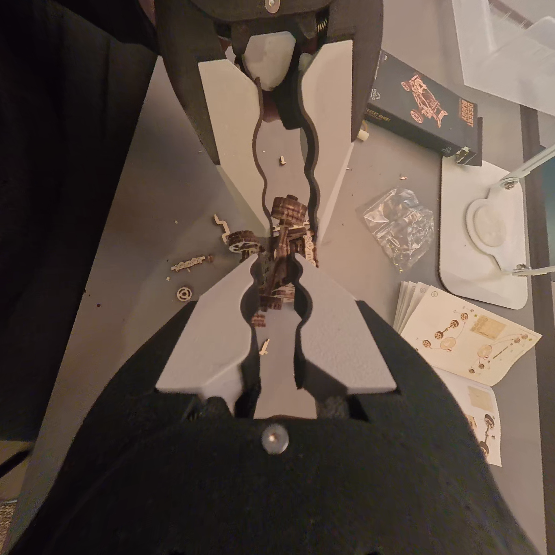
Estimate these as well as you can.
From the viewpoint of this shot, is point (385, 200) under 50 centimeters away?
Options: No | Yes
Yes

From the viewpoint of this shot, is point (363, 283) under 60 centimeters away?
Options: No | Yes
Yes

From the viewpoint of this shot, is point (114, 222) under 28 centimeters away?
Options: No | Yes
Yes

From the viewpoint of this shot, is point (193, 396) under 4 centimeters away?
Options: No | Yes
No

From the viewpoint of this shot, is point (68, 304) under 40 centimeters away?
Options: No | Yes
Yes

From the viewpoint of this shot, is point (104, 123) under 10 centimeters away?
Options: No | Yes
No

